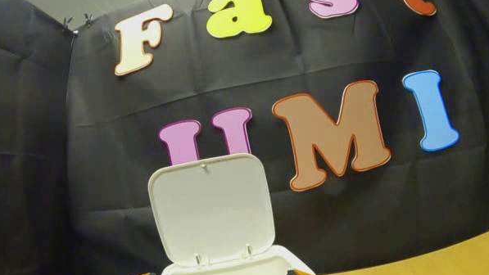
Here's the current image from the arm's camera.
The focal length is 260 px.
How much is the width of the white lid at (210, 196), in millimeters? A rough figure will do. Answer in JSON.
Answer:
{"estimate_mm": 188}
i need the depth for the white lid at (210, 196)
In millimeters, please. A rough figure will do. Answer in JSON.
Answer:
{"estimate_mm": 399}
